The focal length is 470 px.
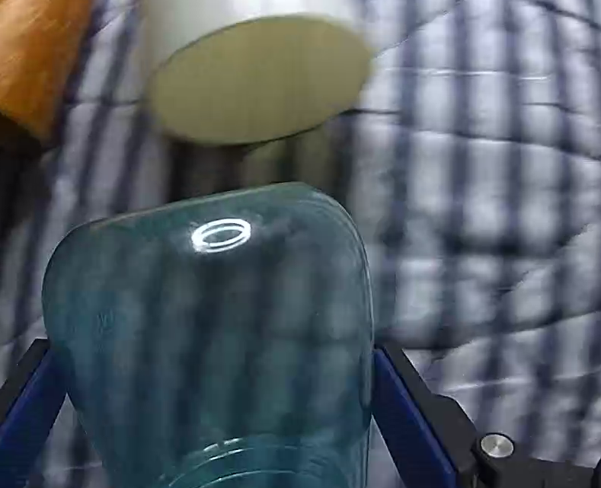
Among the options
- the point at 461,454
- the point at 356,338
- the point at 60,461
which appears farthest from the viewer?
the point at 60,461

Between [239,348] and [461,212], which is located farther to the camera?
[461,212]

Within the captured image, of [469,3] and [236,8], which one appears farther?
[469,3]

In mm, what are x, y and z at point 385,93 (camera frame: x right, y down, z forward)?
(35, -58, 175)

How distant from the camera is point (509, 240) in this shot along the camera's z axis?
0.529 ft

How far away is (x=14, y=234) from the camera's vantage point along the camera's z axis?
0.19 m

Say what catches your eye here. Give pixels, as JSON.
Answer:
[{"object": "clear teal jar-shaped cup", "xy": [212, 365]}]

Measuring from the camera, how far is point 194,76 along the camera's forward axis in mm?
127

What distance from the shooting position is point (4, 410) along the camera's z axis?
0.08m

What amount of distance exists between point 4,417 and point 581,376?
183mm

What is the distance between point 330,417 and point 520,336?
0.308 feet

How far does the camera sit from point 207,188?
17.9cm

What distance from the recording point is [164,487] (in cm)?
9.5

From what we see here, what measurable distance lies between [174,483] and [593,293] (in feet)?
0.51

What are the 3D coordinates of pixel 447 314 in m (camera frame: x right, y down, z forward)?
(0.053, 0.025, 0.162)

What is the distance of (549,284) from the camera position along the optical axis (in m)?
0.16

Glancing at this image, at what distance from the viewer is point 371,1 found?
0.18 metres

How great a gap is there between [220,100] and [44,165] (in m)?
0.10
